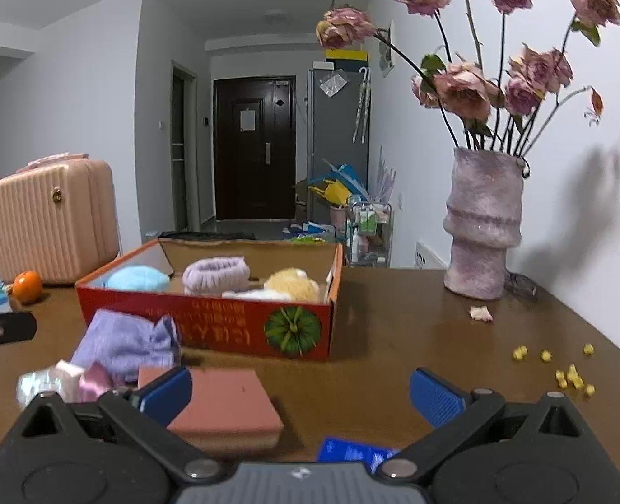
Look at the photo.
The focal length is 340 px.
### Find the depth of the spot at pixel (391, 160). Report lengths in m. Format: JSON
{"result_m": 2.08}

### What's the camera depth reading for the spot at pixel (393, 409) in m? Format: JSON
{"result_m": 0.27}

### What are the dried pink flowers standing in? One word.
Vase

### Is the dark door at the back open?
No, the dark door at the back is closed.

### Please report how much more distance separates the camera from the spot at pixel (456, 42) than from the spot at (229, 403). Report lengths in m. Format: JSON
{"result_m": 0.73}

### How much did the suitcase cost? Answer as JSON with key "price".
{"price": "can't tell from the photo"}

